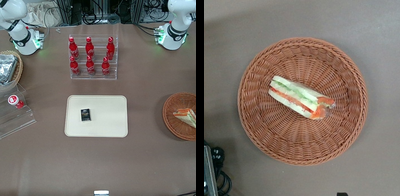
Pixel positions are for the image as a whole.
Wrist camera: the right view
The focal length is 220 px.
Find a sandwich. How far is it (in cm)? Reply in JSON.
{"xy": [300, 98], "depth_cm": 44.4}
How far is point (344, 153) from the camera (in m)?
0.573
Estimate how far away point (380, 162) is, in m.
0.574
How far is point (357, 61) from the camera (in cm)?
52.2
